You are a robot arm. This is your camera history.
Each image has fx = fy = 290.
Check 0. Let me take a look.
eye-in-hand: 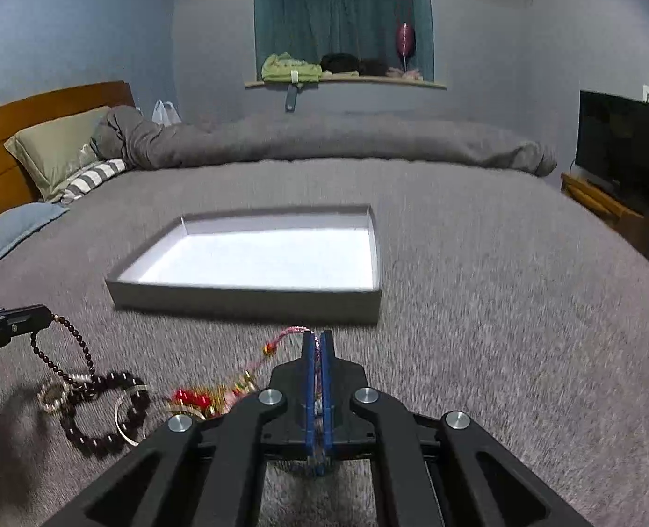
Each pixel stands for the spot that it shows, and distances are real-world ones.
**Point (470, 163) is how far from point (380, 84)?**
162.4 cm

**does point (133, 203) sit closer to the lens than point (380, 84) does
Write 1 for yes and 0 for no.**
1

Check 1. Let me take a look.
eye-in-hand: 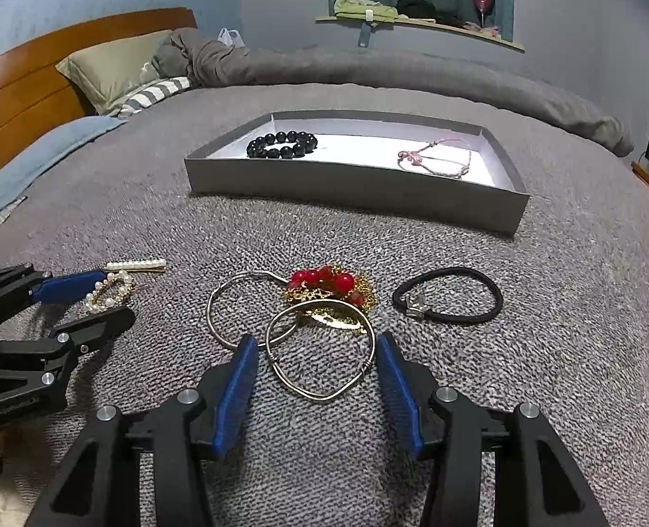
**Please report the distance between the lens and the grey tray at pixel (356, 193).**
20.7 cm

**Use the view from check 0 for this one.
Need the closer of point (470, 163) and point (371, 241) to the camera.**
point (371, 241)

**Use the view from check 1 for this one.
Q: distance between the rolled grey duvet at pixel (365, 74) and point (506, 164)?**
64.5 cm

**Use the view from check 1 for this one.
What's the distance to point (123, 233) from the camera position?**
20.8 cm

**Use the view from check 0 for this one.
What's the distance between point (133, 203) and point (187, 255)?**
40.3 cm

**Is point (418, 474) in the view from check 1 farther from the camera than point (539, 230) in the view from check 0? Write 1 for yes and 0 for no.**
0

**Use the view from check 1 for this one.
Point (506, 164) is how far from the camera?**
21.8 cm

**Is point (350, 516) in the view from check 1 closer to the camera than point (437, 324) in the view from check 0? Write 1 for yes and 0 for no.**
1

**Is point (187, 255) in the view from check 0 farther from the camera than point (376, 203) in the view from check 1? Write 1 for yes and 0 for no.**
1

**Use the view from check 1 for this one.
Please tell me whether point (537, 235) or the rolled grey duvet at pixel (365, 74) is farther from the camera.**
the rolled grey duvet at pixel (365, 74)

